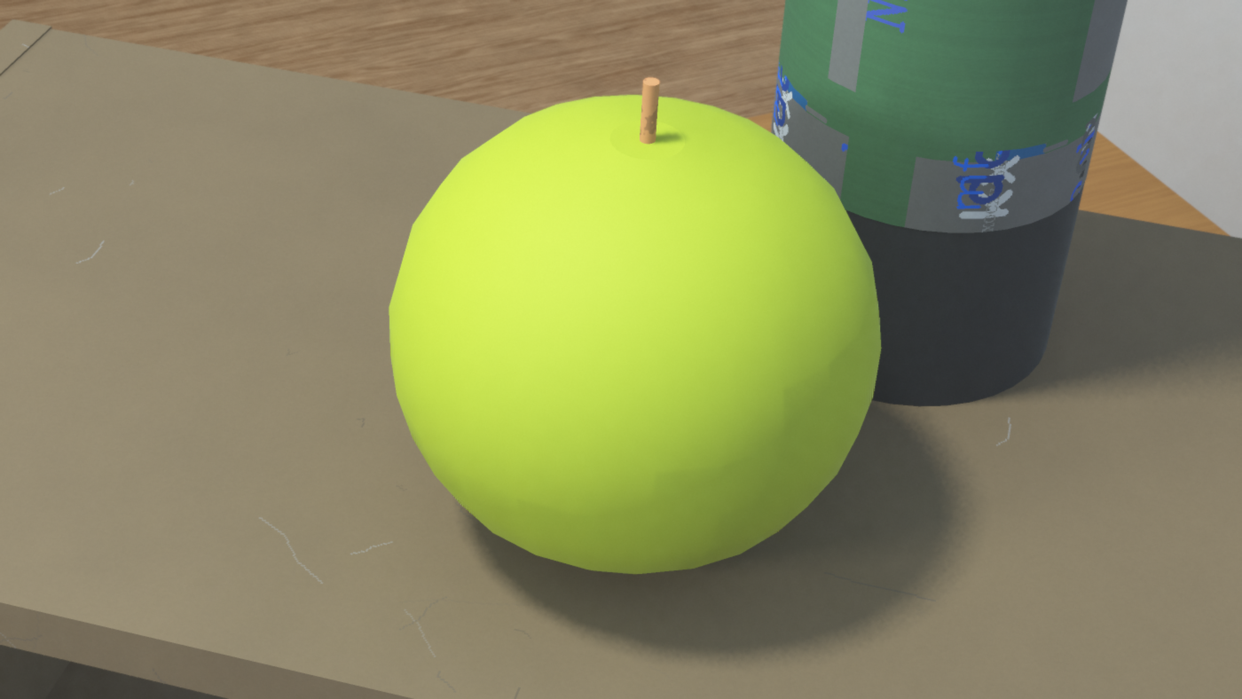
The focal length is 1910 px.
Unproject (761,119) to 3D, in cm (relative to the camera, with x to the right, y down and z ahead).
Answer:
(8.7, -14.3, 118.5)

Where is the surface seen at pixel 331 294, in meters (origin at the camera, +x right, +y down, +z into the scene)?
(-0.058, -0.011, 0.383)

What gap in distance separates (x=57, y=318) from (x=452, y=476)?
11.4cm

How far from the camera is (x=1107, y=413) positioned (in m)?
0.36

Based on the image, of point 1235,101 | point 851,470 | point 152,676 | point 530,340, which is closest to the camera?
point 530,340

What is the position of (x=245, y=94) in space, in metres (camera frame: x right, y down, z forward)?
(-0.088, -0.059, 0.444)

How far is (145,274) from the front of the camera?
386mm

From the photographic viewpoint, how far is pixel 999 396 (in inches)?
14.48

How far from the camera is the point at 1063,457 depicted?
1.162 feet

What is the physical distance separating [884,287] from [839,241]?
0.06 metres

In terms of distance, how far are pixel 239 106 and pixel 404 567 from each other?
0.16 m

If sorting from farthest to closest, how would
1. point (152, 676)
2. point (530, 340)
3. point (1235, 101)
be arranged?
point (1235, 101)
point (152, 676)
point (530, 340)

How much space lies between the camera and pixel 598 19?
282.6 centimetres

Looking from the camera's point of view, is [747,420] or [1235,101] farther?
[1235,101]

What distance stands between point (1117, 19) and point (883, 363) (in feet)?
0.25

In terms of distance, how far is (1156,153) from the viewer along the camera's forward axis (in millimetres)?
1148

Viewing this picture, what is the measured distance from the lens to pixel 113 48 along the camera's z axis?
0.46 meters

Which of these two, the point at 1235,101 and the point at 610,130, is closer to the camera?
the point at 610,130

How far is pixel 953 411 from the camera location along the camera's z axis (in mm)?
363

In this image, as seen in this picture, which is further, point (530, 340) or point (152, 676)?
point (152, 676)

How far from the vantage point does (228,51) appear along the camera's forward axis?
2.70m

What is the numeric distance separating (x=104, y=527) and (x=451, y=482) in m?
0.07

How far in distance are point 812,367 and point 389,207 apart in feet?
0.49
